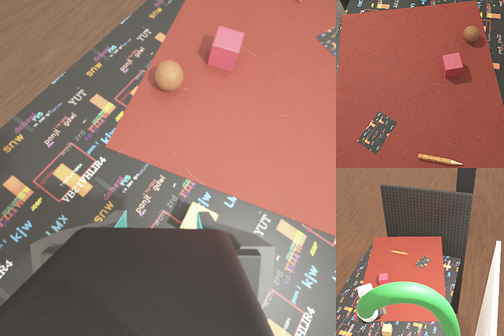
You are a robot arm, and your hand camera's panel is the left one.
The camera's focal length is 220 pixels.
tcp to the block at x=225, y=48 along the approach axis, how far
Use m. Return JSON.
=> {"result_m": 0.226}
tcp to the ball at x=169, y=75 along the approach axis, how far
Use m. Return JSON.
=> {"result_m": 0.199}
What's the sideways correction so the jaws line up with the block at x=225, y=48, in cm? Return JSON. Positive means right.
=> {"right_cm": 8.3}
